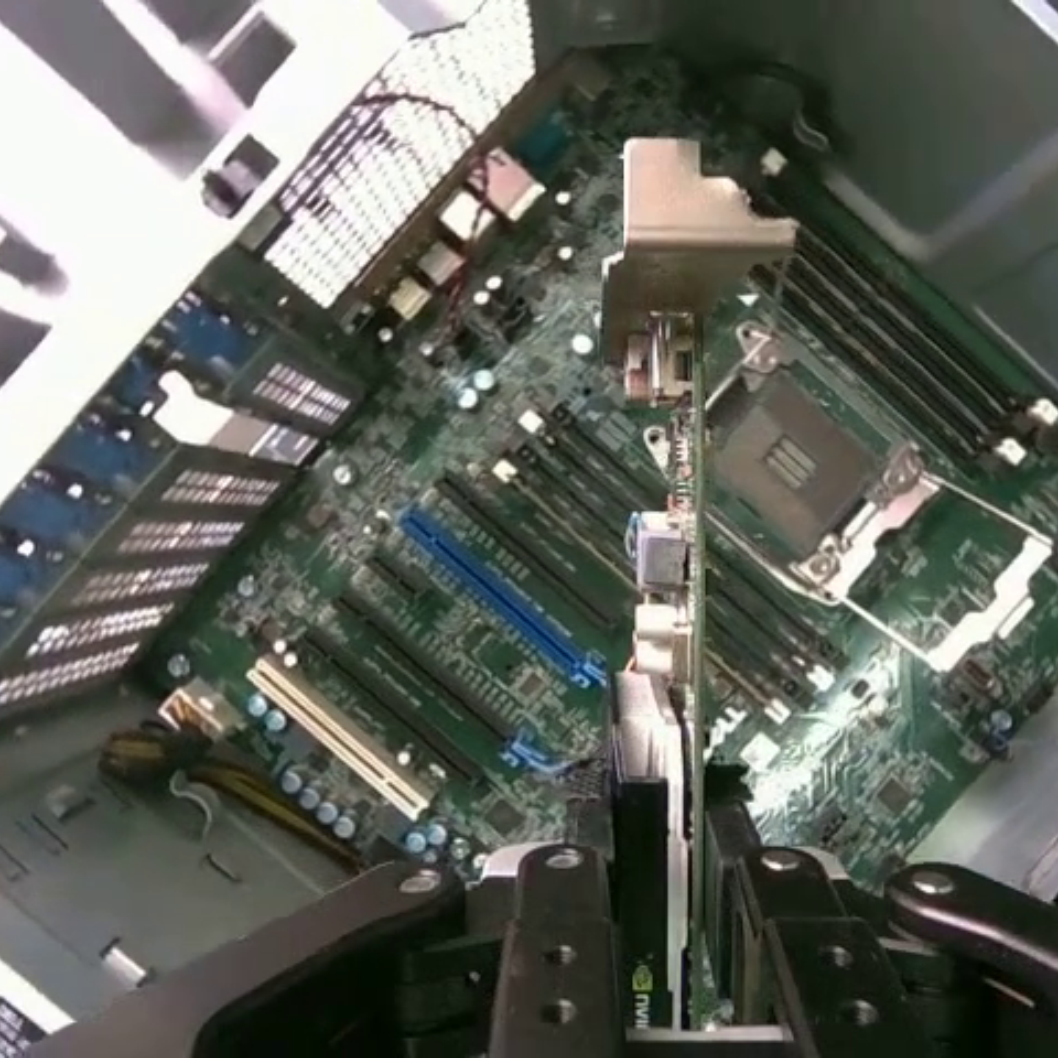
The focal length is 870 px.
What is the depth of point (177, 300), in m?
0.194
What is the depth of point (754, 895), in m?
0.100
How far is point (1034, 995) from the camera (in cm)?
8.8
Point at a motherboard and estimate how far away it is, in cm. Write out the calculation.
Position in the image: (413, 640)
Endpoints: (357, 318), (936, 819)
Size in the image = √((936 - 357)² + (819 - 318)²) = 766 px
Real size ≈ 30.2 cm
Depth = focal length · real size / size in the image = 870 · 30.2 / 766 = 34.3 cm
